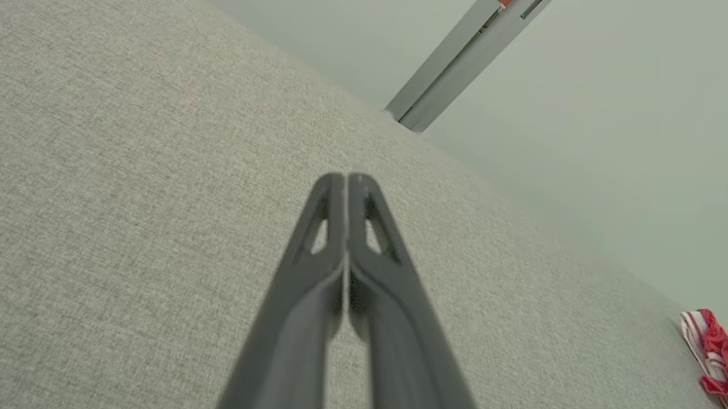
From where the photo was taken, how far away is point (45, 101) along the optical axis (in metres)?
0.220

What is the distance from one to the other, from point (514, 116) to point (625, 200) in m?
0.265

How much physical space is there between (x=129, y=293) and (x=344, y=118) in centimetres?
23.7

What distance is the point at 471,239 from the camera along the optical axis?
0.378m

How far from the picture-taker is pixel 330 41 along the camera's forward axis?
70.8 cm

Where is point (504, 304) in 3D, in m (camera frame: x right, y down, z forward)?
(0.093, 0.066, 0.346)

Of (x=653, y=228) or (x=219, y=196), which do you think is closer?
(x=219, y=196)

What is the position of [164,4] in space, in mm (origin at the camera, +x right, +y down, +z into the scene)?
(-144, -145, 343)

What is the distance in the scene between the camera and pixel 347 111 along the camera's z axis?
0.403m

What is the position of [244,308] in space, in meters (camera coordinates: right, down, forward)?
(-0.052, 0.045, 0.218)

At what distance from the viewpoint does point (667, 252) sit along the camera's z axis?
37.48 inches

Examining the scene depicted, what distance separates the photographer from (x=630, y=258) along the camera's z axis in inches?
37.94

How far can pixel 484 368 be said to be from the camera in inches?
11.50

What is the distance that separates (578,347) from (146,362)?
0.988ft

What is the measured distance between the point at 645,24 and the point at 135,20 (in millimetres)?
667

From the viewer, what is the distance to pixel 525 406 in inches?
11.55

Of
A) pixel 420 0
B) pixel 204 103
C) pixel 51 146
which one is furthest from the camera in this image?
pixel 420 0

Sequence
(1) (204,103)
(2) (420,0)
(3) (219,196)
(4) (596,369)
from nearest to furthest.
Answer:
(3) (219,196)
(1) (204,103)
(4) (596,369)
(2) (420,0)

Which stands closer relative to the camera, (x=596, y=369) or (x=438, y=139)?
(x=596, y=369)

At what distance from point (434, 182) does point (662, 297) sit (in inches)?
14.09

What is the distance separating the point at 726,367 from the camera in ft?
1.590

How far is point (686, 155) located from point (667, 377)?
511 mm
